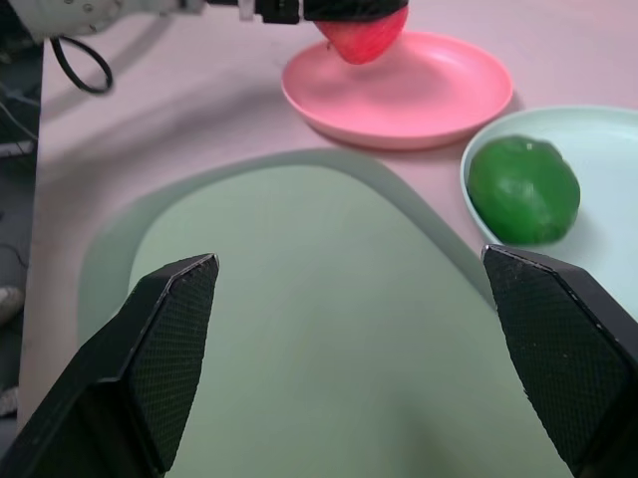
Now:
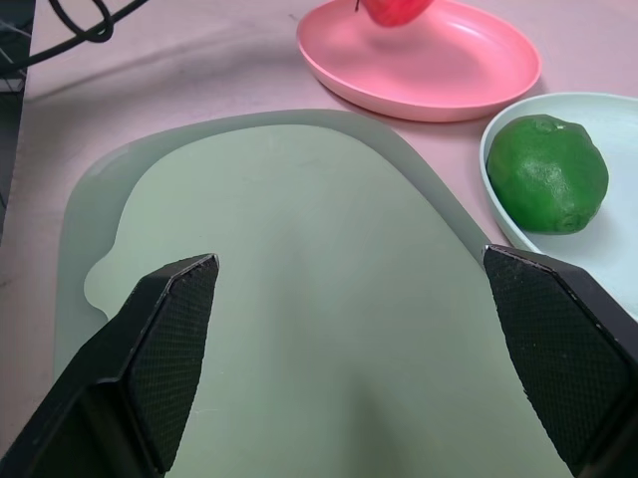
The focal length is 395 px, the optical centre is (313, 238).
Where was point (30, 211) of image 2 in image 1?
[50, 271]
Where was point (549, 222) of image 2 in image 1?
[529, 235]
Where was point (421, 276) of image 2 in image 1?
[414, 297]
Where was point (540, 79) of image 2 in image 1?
[514, 97]
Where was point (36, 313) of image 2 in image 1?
[63, 366]
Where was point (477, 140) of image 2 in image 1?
[457, 163]
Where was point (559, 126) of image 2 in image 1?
[528, 145]
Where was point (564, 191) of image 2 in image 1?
[539, 206]
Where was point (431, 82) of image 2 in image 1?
[410, 111]
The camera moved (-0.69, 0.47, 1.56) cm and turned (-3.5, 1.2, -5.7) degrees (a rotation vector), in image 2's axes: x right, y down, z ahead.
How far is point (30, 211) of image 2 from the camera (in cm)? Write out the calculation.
Same point in image 1: (50, 271)
Lens distortion: small
With the camera's turn undone = (50, 271) rotated by (3.5, -1.2, 5.7) degrees = (37, 220)
Parallax in y = 220 - 211 = 9 px, too small to triangulate
Depth ~ 21.7 cm
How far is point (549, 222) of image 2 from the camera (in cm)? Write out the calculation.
Same point in image 1: (529, 235)
Lens distortion: small
With the camera's turn undone = (529, 235) rotated by (3.5, -1.2, 5.7) degrees = (519, 232)
Parallax in x = 519 - 549 = -30 px
Pixels from centre = 519 - 313 = 206 px
Depth = (focal length * move right - pixels from centre * move ahead) / parallax = (395 * (-0.69) - 206 * 1.56) / (-30) = (-272.55 - 321.36) / (-30) = -593.91 / (-30) = 19.8 cm
